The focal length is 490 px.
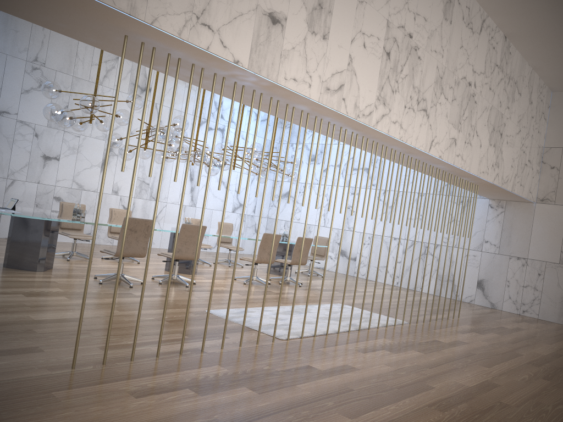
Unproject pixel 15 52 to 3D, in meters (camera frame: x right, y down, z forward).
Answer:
(-5.48, -3.26, 10.03)

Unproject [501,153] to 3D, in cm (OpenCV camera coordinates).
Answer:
(398, -105, 884)

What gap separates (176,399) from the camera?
325 cm

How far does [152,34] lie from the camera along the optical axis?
3598mm

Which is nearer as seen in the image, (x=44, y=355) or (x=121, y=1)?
(x=121, y=1)

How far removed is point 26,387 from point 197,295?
4.03 meters

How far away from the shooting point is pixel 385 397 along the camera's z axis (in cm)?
393

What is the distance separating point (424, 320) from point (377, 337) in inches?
78.1

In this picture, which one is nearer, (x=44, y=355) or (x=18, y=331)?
(x=44, y=355)

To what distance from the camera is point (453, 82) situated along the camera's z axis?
279 inches

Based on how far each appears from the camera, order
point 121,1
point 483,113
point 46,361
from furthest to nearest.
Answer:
point 483,113
point 46,361
point 121,1

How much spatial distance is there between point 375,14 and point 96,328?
4.40m

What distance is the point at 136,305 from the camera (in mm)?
5853

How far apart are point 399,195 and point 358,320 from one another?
6.67 meters

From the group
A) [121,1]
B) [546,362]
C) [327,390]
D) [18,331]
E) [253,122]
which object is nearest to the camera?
[121,1]

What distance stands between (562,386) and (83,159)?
403 inches

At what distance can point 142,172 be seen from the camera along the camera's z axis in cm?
1251

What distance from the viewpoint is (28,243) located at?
703cm

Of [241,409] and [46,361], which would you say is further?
[46,361]

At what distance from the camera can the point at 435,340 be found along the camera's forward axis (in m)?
6.50

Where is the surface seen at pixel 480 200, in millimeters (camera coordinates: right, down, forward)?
(4732, -255, 11609)

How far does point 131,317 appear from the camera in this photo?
5.26m

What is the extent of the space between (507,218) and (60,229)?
9482 mm
